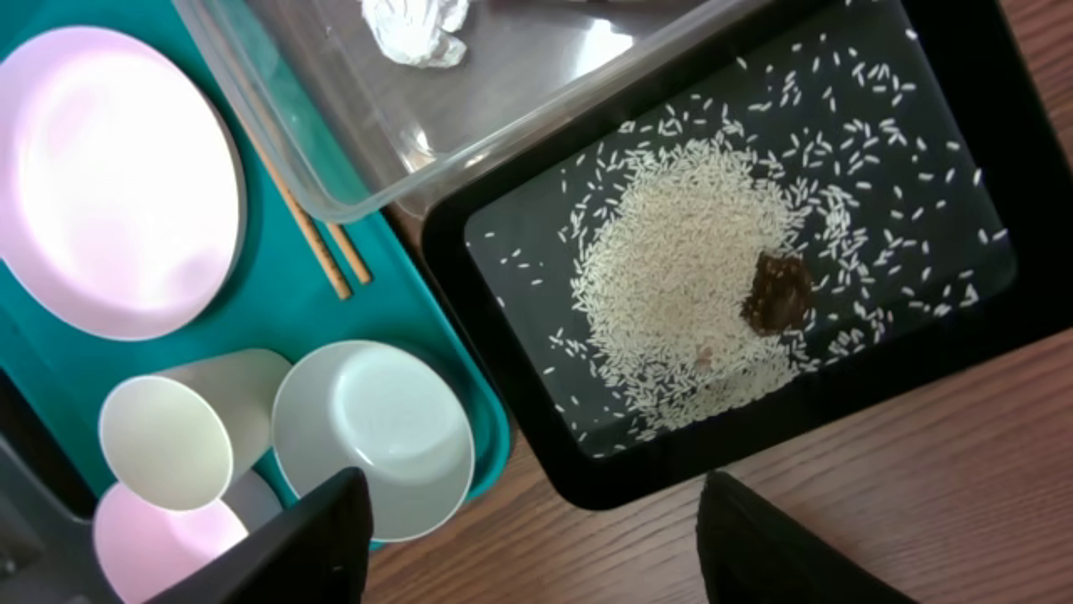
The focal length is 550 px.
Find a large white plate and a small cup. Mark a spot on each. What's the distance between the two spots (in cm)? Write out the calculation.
Large white plate: at (121, 168), depth: about 34.4 cm
Small cup: at (188, 413), depth: about 27.8 cm
Difference across the image: about 16.6 cm
Depth difference = 34.4 - 27.8 = 6.6 cm
Total distance = sqrt(difference across the image^2 + depth difference^2) = sqrt(16.6^2 + 6.6^2) = 17.9 cm
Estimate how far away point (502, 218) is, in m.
0.31
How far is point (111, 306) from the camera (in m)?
0.36
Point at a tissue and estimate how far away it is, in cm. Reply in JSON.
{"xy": [438, 49], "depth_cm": 27.6}
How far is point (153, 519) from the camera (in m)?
0.37
